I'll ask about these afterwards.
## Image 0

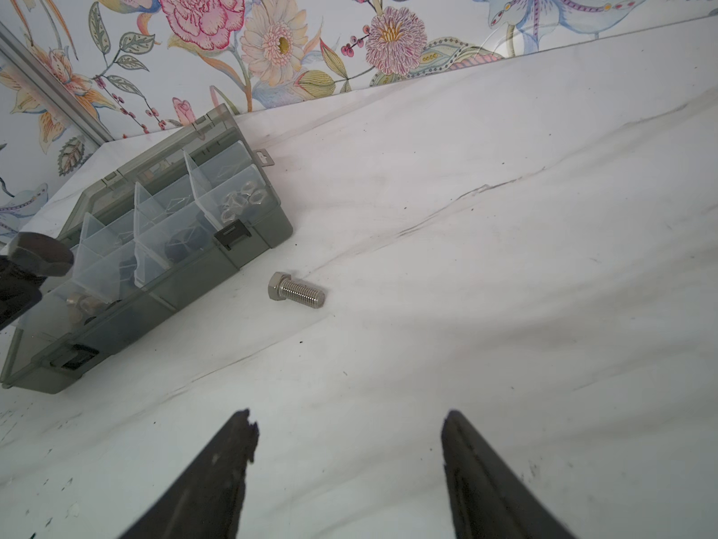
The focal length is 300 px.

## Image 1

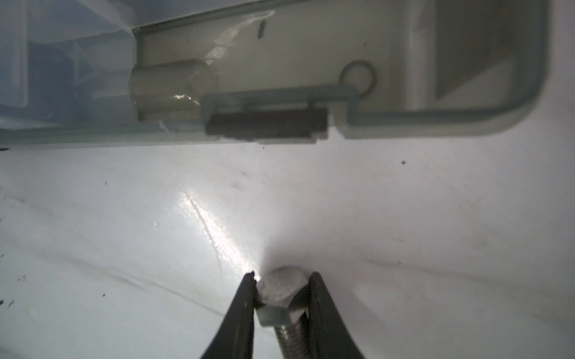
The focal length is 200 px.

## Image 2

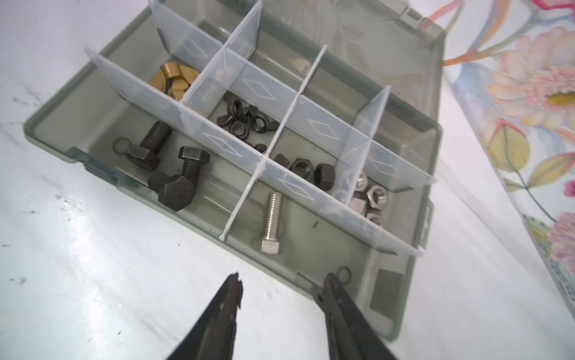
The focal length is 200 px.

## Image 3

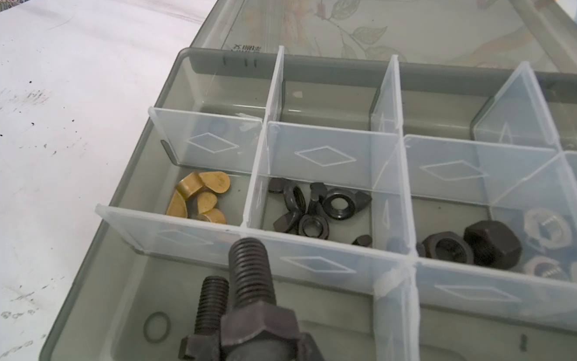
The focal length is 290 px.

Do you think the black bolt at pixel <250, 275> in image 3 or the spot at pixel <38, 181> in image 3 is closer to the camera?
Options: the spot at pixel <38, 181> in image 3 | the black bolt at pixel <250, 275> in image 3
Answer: the black bolt at pixel <250, 275> in image 3
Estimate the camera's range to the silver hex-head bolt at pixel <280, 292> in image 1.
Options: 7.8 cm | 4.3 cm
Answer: 7.8 cm
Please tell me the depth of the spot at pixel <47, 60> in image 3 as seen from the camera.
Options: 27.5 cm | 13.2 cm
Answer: 27.5 cm
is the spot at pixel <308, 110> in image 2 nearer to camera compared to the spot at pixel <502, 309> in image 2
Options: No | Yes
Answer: Yes
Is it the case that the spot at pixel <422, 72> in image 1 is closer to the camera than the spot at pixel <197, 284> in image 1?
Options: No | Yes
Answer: Yes
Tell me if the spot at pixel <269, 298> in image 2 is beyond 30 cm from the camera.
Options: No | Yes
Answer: No
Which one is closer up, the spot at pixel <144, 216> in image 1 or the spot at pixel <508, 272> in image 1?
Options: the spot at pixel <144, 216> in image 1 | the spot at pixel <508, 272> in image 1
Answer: the spot at pixel <508, 272> in image 1
